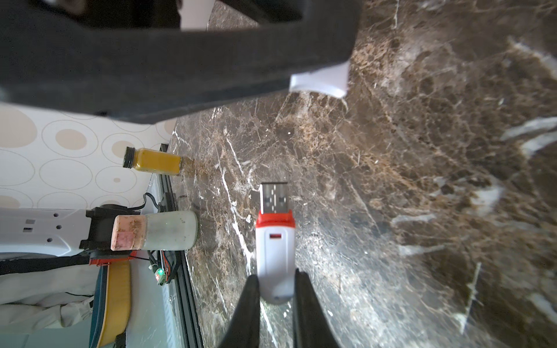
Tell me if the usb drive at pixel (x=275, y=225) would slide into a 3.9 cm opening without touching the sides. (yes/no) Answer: yes
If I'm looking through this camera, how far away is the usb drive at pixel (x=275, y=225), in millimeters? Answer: approx. 85 mm
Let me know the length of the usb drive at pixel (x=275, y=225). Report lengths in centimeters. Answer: approx. 5.4 cm
